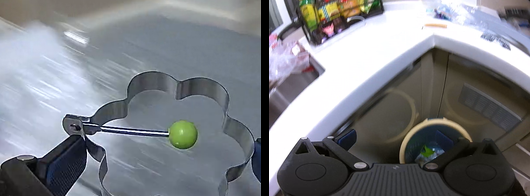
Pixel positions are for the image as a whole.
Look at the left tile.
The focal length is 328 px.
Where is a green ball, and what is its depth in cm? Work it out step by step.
Pixel: (183, 134)
Endpoints: (182, 149), (184, 120)
Apparent span = √((184 − 182)² + (149 − 120)²) = 29 px
True span ≈ 1.3 cm
Depth = focal length × true span / apparent span = 328 × 1.3 / 29 = 14.7 cm
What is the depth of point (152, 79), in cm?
17.1
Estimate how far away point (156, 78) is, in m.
0.17
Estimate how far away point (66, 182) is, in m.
0.11
